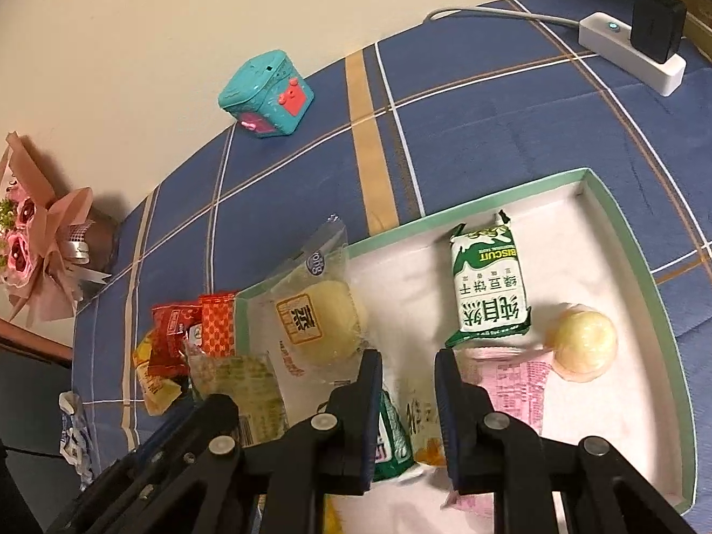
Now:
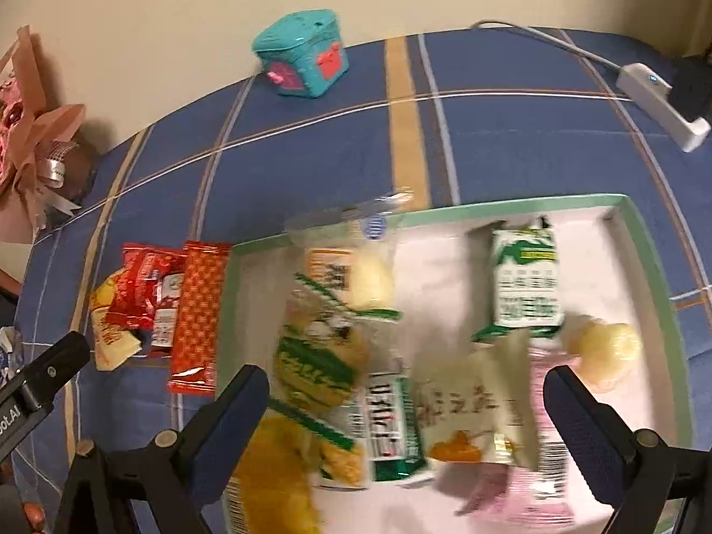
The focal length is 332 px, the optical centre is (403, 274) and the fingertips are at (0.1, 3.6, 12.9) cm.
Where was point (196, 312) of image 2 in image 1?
[217, 355]
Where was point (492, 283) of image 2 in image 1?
[455, 291]
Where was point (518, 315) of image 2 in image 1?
[481, 319]
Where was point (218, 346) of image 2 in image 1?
[237, 382]
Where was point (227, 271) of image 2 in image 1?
[235, 316]
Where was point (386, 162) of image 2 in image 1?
[356, 186]
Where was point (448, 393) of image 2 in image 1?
[423, 403]
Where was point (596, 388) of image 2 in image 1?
[579, 377]
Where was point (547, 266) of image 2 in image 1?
[506, 264]
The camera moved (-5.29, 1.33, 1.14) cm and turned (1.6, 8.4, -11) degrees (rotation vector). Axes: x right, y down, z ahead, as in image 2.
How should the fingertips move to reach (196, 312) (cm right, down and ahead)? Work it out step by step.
Same point in image 1: (217, 355)
Lens distortion: too large to triangulate
Depth by eye ≈ 20.8 cm
Right of the camera ≈ -15.2 cm
Down from the camera ≈ 2.8 cm
Offset = (right, down, depth) − fingertips = (-15.2, 2.8, 20.8) − (0.1, 3.6, 12.9) = (-15.3, -0.8, 7.9) cm
If I closed now, would that point be between the fingertips? no
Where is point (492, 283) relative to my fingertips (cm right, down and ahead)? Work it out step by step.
Same point in image 1: (455, 291)
Lens distortion: small
Corrected for the turn = (455, 291) rotated by (-1.6, -8.4, 11) degrees = (401, 305)
Shift in x = 401 − 492 = -91 px
Pixels from centre = 401 − 403 = -2 px
Depth = (focal length × move right − pixels from centre × move ahead) / shift = (332 × (-5.29) − (-2) × 1.14) / (-91) = (-1756.28 − (-2.28)) / (-91) = -1754 / (-91) = 19.3 cm
Right of the camera = (x − centre x) × depth / focal length = (492 − 403) × 19.3 / 332 = 5.2 cm
Down from the camera = (y − centre y) × depth / focal length = (283 − 274) × 19.3 / 332 = 0.5 cm
Offset = (right, down, depth) − fingertips = (5.2, 0.5, 19.3) − (0.1, 3.6, 12.9) = (5.1, -3.1, 6.4) cm
If I closed now, would that point be between the fingertips? no
